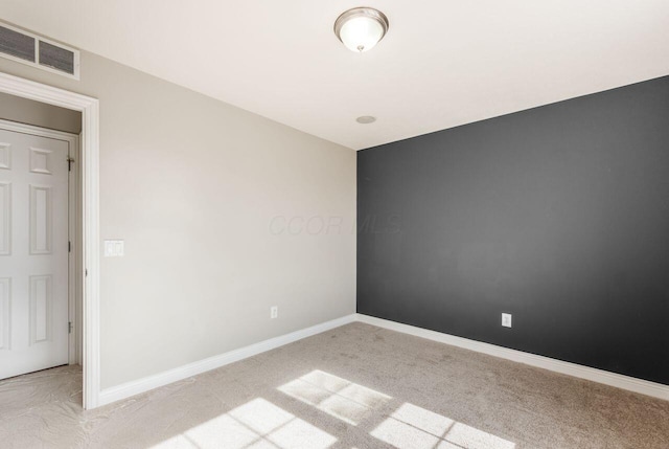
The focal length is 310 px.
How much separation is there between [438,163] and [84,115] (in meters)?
3.32

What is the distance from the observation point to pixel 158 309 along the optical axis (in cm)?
252

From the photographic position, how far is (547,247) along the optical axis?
9.64 ft

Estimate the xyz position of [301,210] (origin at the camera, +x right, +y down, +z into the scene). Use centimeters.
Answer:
(-39, -16, 373)

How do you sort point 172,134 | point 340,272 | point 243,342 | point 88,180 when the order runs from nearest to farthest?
point 88,180, point 172,134, point 243,342, point 340,272

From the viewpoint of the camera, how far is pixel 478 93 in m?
2.73

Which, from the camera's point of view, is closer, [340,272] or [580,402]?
[580,402]

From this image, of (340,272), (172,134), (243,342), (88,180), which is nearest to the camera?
(88,180)

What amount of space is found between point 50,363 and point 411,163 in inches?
164

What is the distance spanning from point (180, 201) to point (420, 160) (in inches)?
106

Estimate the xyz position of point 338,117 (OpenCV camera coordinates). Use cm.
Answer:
(4, -112, 332)

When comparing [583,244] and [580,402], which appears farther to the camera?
[583,244]

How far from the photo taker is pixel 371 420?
82.7 inches

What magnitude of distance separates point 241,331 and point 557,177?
3319 mm

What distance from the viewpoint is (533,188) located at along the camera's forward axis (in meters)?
3.02

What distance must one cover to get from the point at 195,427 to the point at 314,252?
220 cm

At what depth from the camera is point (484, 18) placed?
180cm

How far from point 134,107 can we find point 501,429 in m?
3.43

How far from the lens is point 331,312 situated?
4105 mm

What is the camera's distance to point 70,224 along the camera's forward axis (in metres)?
2.92

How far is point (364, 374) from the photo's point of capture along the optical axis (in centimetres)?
277

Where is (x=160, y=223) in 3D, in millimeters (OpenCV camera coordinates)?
(-1404, -8, 2537)

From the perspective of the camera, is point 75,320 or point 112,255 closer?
point 112,255
